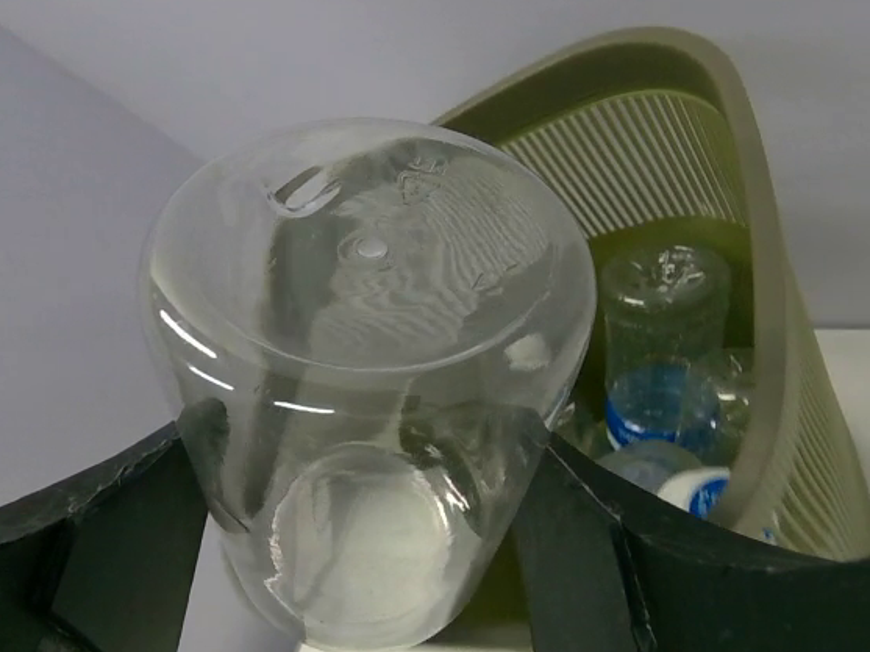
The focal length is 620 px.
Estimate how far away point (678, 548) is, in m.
0.068
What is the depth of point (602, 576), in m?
0.079
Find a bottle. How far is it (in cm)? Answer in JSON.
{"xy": [663, 293], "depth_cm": 31.3}
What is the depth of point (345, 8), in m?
0.341
